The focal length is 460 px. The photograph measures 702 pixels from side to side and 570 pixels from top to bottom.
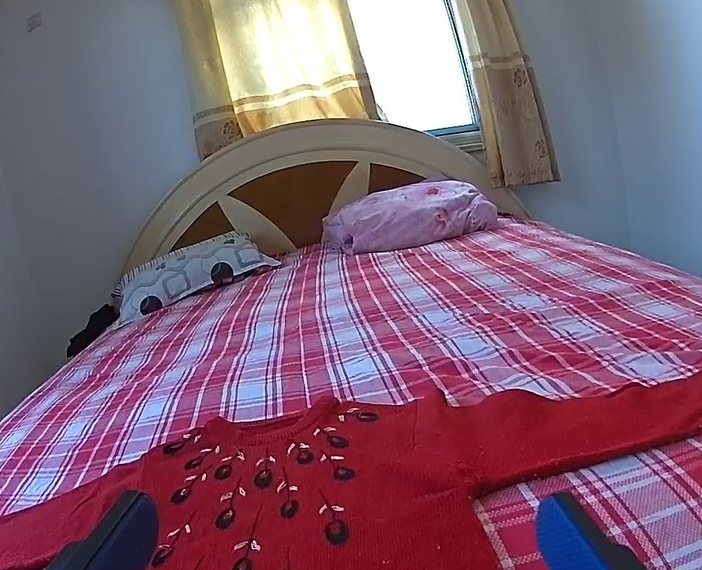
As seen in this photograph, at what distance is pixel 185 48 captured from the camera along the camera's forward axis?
1611mm

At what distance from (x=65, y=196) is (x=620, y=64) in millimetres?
2446

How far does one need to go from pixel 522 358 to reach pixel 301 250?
50.94 inches

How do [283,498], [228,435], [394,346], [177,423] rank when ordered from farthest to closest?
[394,346] > [177,423] > [228,435] > [283,498]

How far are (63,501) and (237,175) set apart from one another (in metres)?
1.495

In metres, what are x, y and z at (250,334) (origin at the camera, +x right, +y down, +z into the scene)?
(-0.189, 0.092, 0.848)

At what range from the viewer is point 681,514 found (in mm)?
218

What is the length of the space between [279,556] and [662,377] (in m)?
0.414

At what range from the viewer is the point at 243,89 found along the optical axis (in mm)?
1685

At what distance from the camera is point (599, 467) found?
0.949ft

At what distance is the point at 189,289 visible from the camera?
1366 mm

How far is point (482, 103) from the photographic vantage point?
5.449 ft

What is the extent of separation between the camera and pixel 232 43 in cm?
163.9

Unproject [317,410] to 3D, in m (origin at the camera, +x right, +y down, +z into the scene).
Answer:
(-0.036, 0.136, 0.485)

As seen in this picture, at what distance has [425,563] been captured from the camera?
0.793ft

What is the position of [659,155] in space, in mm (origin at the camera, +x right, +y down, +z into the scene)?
(1226, -577, 1489)

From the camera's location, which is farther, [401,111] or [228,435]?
[401,111]

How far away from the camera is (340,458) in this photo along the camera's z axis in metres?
0.393

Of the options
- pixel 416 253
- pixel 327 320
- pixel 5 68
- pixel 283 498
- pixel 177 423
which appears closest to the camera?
pixel 283 498

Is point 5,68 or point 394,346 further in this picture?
point 5,68

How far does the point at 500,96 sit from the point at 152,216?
1.463 m

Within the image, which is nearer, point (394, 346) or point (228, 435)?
point (228, 435)

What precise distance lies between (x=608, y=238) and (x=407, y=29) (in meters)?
1.250
